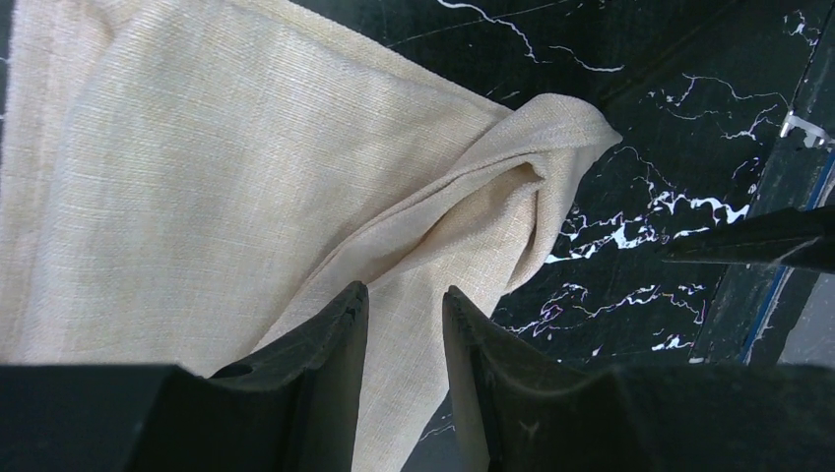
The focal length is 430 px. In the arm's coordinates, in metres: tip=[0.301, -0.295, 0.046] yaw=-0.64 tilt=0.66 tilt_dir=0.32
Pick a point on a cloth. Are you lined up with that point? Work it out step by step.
Cloth: pixel (250, 166)
Where the gripper would land if lowered straight down: (390, 276)
Offset right in the image ≈ -0.044 m
Offset up in the image ≈ 0.042 m
Image right, in the arm's axes = (cos(yaw), sin(yaw)) = (cos(-0.64), sin(-0.64)) = (0.802, -0.597)
Image up, in the arm's axes = (-sin(yaw), cos(yaw)) = (0.597, 0.802)
Move = offset right × image right + offset up × image up = -0.044 × (0.802, -0.597) + 0.042 × (0.597, 0.802) = (-0.010, 0.060) m
Goal = tip + move = (0.301, -0.295) + (-0.010, 0.060) = (0.291, -0.235) m
Distance to move = √((-0.010)² + 0.060²) = 0.061 m
Lined up (within 0.02 m)? 0.061 ≥ 0.02, so no
